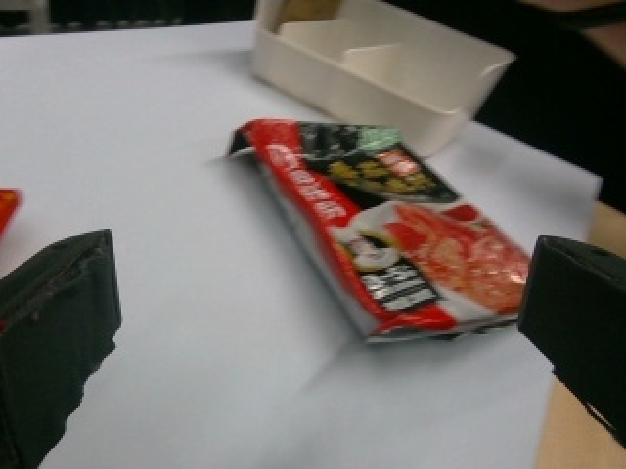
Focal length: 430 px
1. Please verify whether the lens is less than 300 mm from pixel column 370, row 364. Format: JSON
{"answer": true}
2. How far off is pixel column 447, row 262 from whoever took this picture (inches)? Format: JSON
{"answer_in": 8.6}
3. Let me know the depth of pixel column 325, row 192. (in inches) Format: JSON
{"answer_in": 10.5}
